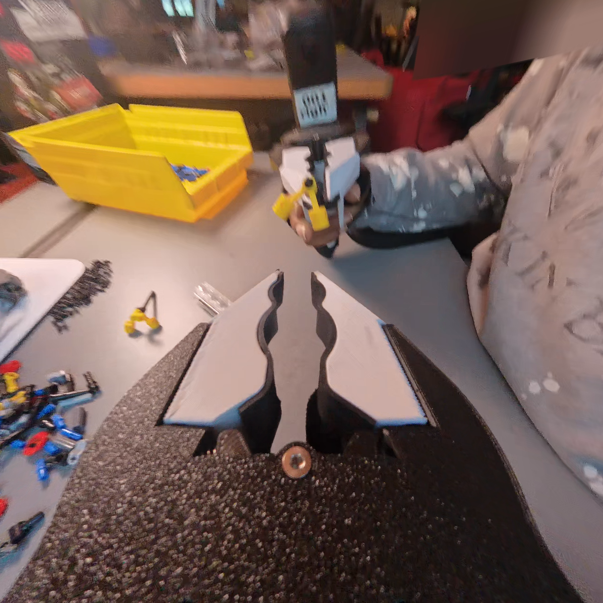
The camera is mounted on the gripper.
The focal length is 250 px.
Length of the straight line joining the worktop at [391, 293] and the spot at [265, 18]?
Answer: Approximately 62.4 centimetres
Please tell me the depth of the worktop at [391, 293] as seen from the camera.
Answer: Approximately 30.3 centimetres
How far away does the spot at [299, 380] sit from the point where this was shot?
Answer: Approximately 23.0 centimetres
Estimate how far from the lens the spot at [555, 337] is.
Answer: Approximately 19.6 centimetres
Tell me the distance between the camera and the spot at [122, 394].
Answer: Approximately 22.1 centimetres
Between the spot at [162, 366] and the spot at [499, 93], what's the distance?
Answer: Approximately 203.2 centimetres
